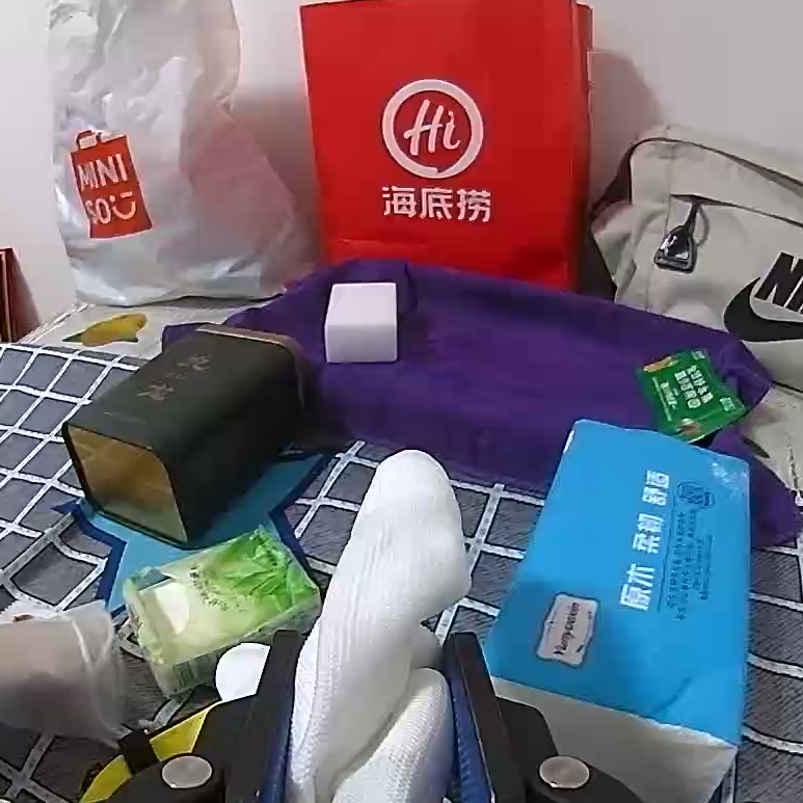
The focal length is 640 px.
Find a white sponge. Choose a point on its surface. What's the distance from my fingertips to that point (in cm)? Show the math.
Where the fingertips would meet: at (380, 664), depth ≈ 12.9 cm
White sponge: at (358, 308), depth ≈ 45.1 cm
Ahead = object depth - fingertip depth = 45.1 - 12.9 = 32.2 cm
Right of the fingertips ≈ -1.3 cm
Down from the fingertips ≈ -16.6 cm
Total distance = sqrt(ahead^2 + right^2 + down^2) = sqrt(32.2^2 + (-1.3)^2 + (-16.6)^2) = 36.3 cm
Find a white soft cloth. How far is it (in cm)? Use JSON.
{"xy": [370, 758], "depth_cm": 8.8}
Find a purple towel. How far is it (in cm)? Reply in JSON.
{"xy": [497, 364], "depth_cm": 44.5}
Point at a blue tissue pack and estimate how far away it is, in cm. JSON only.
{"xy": [618, 632], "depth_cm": 18.7}
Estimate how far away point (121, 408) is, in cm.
30.4
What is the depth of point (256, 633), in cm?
24.0
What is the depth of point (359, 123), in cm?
47.7
